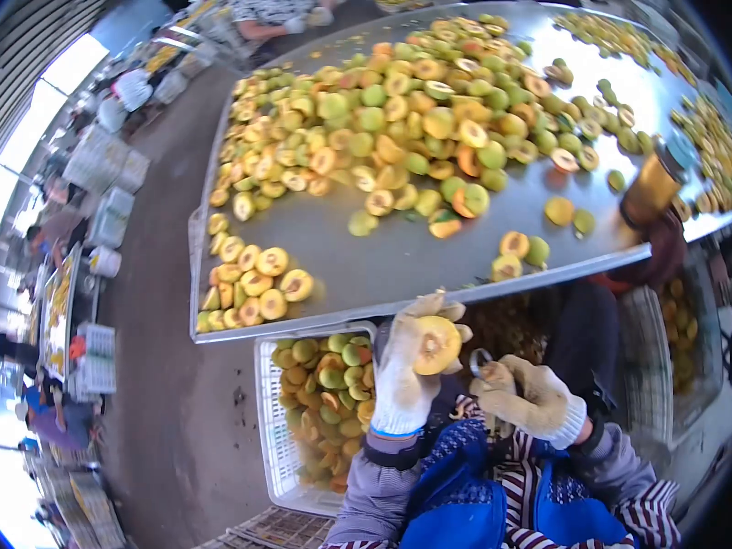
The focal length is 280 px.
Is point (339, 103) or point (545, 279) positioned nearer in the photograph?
point (545, 279)

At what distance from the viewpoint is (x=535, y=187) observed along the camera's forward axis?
0.483 meters

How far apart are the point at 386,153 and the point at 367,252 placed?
0.211m

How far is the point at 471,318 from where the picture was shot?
732mm

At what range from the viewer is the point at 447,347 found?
0.905 feet

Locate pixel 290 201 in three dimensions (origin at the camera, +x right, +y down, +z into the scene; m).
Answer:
(-0.191, -0.187, 0.680)

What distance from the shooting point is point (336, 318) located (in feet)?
1.624

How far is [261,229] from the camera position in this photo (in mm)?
700

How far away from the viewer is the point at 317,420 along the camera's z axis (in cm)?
70.8

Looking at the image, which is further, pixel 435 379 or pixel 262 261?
pixel 262 261

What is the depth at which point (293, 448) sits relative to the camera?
763 millimetres

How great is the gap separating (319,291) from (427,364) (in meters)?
0.353

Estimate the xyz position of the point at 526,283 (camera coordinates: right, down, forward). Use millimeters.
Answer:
(262, 15, 404)

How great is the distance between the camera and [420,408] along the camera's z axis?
0.923 ft

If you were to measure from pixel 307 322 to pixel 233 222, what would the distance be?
0.440m

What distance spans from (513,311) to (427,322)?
0.585 metres

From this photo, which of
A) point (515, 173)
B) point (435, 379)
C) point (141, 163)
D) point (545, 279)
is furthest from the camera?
point (141, 163)

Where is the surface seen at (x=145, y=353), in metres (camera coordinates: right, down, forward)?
(-1.335, 0.491, 1.274)

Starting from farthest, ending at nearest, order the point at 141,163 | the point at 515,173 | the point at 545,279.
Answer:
1. the point at 141,163
2. the point at 515,173
3. the point at 545,279

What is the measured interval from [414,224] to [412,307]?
0.288 meters

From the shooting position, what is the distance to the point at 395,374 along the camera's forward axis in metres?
0.261

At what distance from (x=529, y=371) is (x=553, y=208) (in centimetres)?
38.1

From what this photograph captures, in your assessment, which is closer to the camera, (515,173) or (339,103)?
(515,173)
